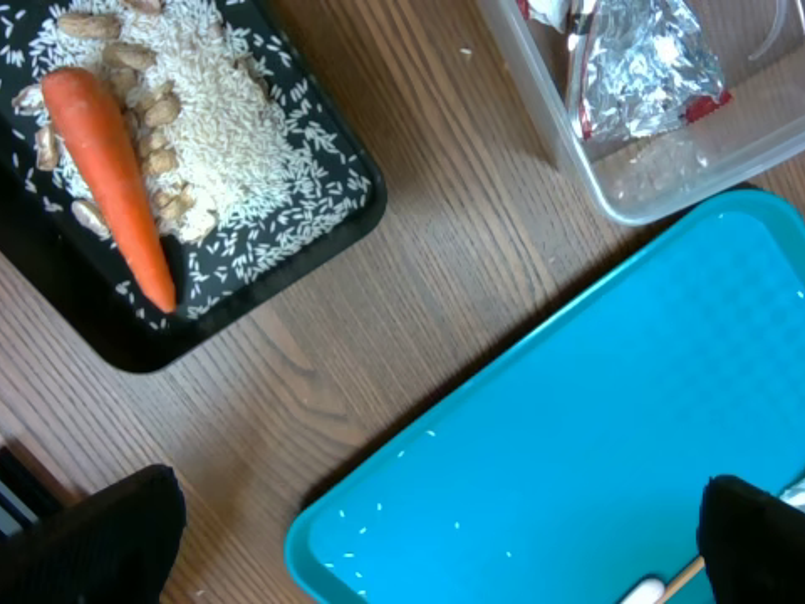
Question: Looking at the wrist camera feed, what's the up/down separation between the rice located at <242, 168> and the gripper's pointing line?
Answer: Up 0.6 cm.

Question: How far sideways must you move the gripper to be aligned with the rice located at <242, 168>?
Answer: Left 11.3 cm.

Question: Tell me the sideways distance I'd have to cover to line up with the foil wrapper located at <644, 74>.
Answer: Right 10.5 cm.

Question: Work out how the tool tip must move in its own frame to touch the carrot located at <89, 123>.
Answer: Left 17.2 cm, up 3.5 cm, forward 20.4 cm.

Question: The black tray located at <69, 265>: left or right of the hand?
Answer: Left.

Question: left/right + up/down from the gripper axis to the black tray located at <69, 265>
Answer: Left 21.4 cm, down 4.5 cm.

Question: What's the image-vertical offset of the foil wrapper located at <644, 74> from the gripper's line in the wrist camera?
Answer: Up 5.5 cm.

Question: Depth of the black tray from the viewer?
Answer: 30.9 cm.

